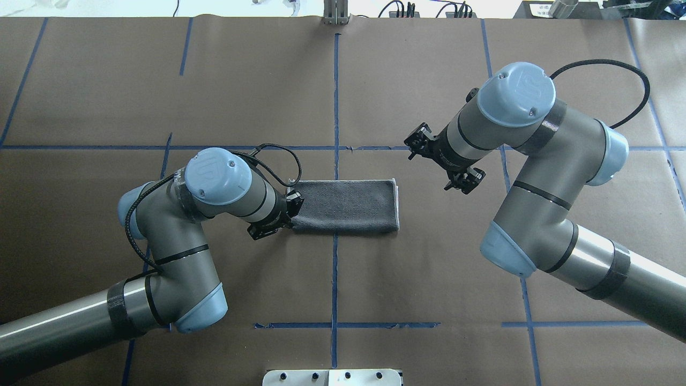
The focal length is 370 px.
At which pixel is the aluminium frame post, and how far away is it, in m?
(335, 12), 0.992 m
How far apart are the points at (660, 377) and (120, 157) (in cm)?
123.7
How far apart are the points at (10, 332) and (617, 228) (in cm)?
108.7
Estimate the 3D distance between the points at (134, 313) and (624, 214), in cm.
97.9
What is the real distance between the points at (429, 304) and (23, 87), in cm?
110.9
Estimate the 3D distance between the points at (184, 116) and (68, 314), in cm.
56.3
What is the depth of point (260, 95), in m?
0.94
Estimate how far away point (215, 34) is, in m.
1.01
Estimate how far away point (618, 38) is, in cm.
102.5
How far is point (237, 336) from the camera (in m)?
0.75
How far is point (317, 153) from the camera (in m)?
0.89
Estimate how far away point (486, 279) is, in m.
0.79
